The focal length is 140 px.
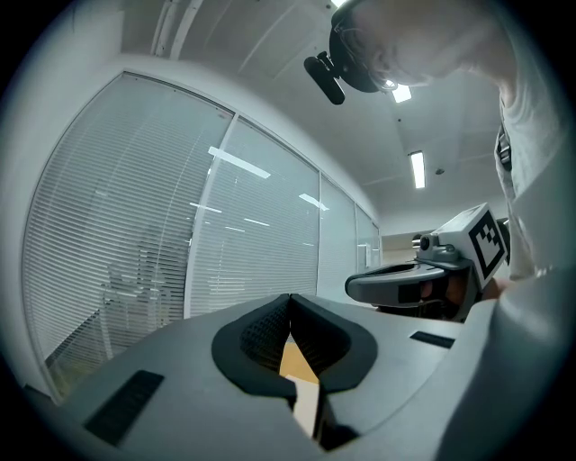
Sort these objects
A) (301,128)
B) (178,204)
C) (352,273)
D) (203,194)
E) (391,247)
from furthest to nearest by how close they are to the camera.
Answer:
(391,247)
(352,273)
(301,128)
(203,194)
(178,204)

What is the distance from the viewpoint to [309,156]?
161.7cm

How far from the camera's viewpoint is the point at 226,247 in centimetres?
80.9

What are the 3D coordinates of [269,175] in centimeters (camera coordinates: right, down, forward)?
(-16.0, -46.2, 112.7)

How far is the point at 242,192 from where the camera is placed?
0.94 m

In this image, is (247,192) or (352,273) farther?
(352,273)

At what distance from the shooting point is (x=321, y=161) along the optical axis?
1809 millimetres

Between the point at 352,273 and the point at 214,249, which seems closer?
the point at 214,249

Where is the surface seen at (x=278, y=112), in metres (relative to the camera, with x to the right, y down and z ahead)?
(-0.114, -1.417, 1.356)

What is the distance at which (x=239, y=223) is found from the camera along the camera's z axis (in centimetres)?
89.6

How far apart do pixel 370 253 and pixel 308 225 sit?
2239mm

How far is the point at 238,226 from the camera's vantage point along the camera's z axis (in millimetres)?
882

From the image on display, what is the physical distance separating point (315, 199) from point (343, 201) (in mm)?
778

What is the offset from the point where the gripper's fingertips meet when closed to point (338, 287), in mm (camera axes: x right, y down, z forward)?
(679, 750, 1581)

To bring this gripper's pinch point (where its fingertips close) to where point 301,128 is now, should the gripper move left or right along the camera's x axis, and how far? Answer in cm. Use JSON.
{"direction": "right", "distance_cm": 18.5}

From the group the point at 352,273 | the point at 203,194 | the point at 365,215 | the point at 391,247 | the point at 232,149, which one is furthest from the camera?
the point at 391,247

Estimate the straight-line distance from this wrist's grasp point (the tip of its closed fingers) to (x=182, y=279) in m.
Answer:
0.79

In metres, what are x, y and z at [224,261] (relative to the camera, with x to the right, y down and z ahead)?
(-0.393, 0.206, 0.786)

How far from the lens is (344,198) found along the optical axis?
6.931 ft

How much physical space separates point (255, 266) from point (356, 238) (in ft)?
6.56

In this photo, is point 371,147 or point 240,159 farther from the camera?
point 371,147

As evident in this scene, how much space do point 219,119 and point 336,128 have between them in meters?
2.13

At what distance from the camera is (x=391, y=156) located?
2.41 metres

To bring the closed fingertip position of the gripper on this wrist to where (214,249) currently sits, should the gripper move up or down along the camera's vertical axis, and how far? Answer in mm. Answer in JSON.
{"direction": "down", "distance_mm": 76}

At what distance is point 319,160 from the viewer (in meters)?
1.78

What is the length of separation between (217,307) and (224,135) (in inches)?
47.45

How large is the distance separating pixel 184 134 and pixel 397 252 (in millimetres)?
6244
